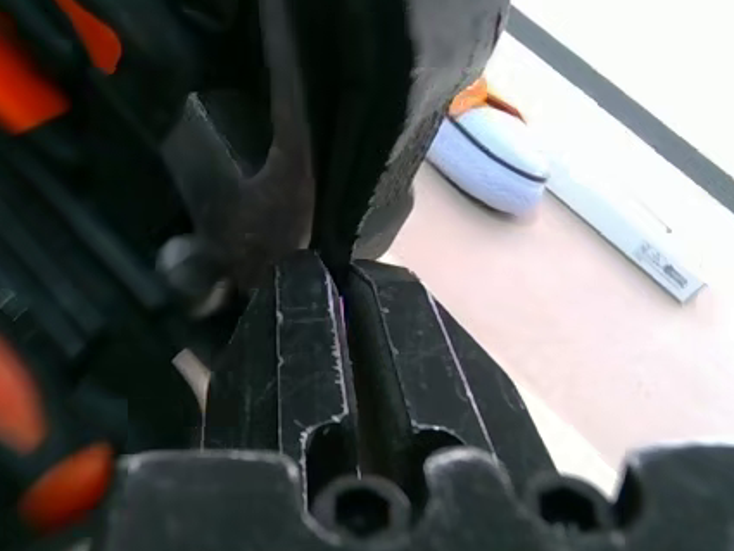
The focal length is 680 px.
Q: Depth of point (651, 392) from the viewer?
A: 13.0 inches from the camera.
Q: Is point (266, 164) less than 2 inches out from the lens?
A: no
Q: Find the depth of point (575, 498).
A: Close to 2.6 inches.
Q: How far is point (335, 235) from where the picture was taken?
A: That's 4.3 inches.
